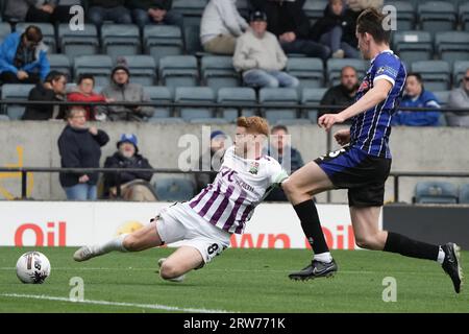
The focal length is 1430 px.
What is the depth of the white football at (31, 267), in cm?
1082.8
